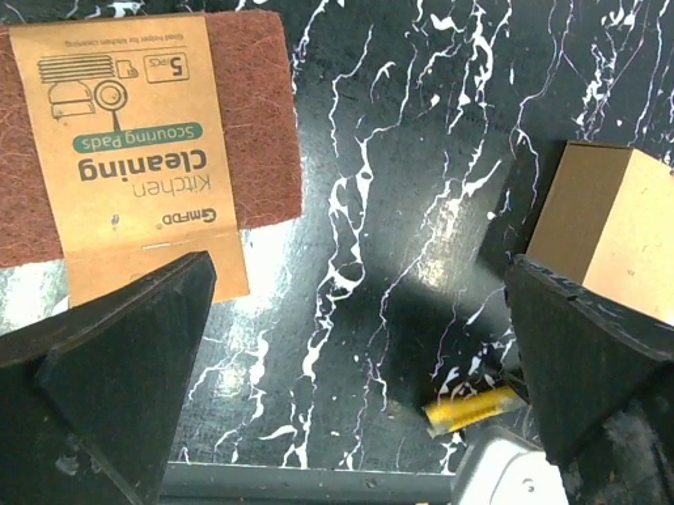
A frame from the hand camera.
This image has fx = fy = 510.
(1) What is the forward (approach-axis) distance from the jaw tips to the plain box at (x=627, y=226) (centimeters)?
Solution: 11.1 cm forward.
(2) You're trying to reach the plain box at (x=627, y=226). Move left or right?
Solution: Confirmed: right.
